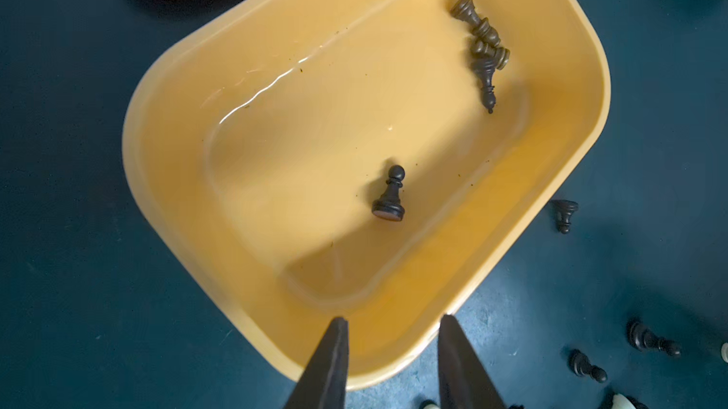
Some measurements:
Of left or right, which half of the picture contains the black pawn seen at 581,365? Right
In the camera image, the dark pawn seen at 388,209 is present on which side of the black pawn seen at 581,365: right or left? Left
